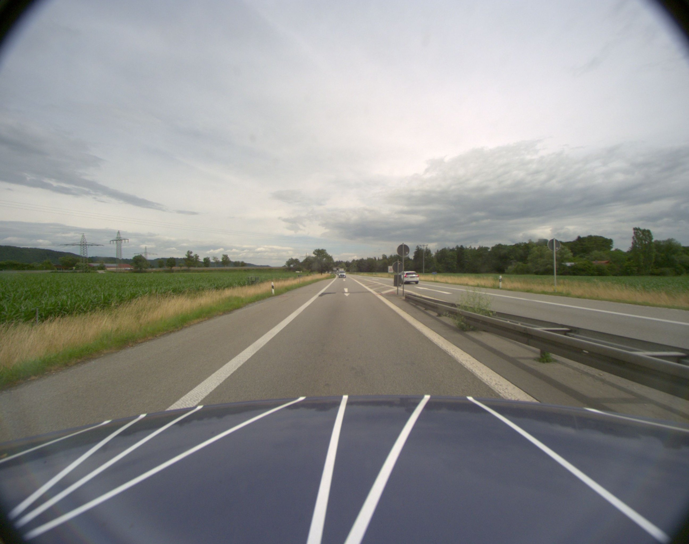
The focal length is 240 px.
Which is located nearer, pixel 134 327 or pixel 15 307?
pixel 134 327

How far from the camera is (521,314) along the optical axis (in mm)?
8650

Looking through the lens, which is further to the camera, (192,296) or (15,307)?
(192,296)

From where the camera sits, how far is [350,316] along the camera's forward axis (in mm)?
8948

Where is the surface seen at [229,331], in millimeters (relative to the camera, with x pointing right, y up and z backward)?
(-3463, -1689, -7178)

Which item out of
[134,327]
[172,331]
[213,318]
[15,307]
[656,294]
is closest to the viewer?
[172,331]

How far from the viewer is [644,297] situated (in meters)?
19.6

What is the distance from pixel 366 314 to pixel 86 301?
57.3ft

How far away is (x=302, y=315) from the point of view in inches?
376

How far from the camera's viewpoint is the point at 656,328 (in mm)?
6546

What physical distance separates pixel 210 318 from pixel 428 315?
7957 mm

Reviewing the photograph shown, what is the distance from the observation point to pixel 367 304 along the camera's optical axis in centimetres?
1230

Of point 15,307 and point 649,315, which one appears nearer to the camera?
point 649,315

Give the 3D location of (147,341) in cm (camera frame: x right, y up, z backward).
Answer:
(-498, -167, -607)

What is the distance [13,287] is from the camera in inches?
855

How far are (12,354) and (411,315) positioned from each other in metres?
11.0

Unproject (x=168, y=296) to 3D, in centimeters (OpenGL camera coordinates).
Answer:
(-1374, -165, -1874)

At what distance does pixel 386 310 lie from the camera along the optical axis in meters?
10.1

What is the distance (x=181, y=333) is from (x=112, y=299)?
11.7 m

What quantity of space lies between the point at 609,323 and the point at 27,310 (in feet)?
77.6

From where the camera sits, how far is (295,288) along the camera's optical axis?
79.0ft

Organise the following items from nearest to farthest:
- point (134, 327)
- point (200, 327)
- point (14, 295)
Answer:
point (200, 327), point (134, 327), point (14, 295)

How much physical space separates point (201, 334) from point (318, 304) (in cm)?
646
